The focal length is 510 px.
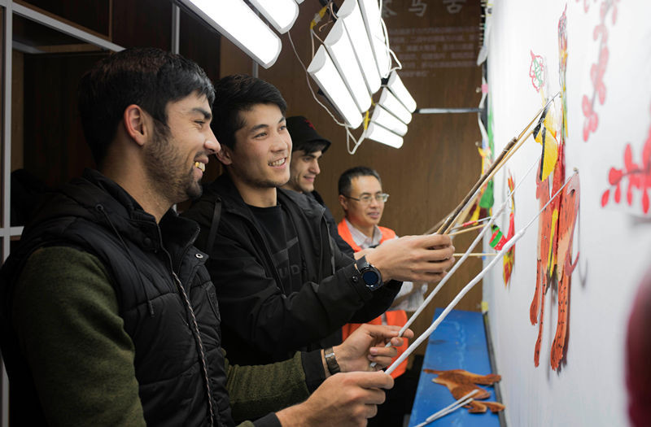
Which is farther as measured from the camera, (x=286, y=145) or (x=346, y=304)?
(x=286, y=145)

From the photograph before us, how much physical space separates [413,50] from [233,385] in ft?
11.2

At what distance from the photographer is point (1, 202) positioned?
5.03 feet

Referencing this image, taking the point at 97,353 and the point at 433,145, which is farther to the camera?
the point at 433,145

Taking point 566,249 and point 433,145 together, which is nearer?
point 566,249

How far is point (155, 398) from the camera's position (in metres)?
0.75

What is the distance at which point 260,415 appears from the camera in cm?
107

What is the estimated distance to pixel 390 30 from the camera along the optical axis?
12.9ft

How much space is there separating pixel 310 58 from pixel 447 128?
1.26 metres

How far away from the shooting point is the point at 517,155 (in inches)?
58.5

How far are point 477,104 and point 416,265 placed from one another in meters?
3.16

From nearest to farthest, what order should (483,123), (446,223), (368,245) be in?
(446,223)
(368,245)
(483,123)

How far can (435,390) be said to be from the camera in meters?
2.03

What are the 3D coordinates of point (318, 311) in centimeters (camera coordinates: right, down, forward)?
(-2, 22, 116)

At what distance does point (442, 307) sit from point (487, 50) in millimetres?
1878

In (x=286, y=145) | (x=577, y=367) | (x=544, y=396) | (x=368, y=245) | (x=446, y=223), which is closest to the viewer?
(x=577, y=367)

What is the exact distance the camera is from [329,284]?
116cm

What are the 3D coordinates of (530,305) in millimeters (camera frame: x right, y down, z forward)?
(439, 197, 1088)

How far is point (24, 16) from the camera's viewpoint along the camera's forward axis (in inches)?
64.1

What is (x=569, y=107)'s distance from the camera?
2.34ft

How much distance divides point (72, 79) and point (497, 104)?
1.80m

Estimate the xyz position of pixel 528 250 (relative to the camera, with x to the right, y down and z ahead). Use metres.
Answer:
(0.47, 0.08, 1.16)

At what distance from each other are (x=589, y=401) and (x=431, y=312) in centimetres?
345
